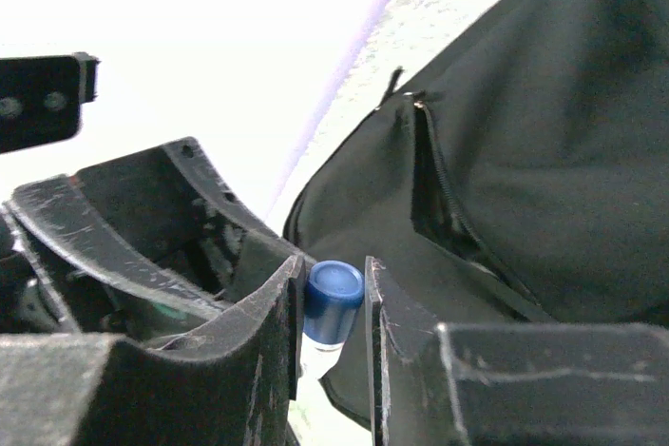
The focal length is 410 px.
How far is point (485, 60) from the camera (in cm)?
28.6
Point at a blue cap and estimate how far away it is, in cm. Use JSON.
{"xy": [334, 293], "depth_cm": 13.5}
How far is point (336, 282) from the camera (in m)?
0.139
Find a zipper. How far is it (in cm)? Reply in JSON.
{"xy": [526, 310], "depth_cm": 24.5}
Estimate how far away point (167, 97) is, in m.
0.569
